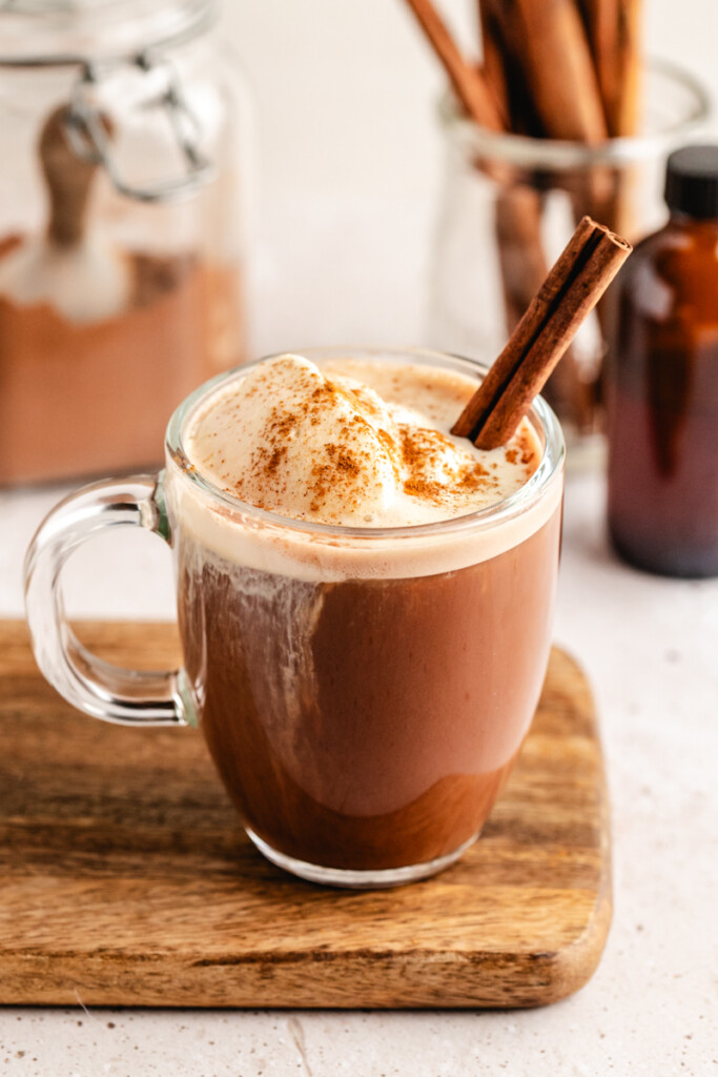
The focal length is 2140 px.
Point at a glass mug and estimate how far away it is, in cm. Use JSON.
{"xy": [331, 651], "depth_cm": 44.7}
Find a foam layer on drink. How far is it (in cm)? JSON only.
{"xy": [349, 468], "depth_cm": 44.2}
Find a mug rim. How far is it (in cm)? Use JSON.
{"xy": [355, 532], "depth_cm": 43.1}
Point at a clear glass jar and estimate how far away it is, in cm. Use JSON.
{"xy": [535, 227], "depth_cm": 66.5}
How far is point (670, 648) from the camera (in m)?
0.607
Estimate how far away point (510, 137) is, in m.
0.655
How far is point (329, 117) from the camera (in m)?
0.904
